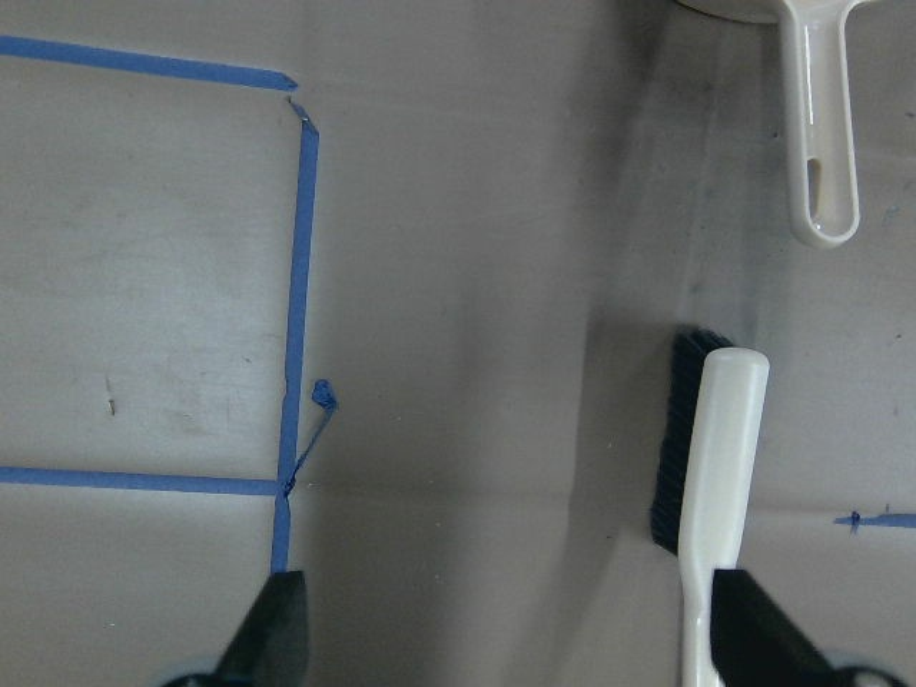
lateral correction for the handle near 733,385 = 141 millimetres to the right
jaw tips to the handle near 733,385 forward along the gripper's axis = 215 millimetres
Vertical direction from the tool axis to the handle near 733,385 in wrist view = up
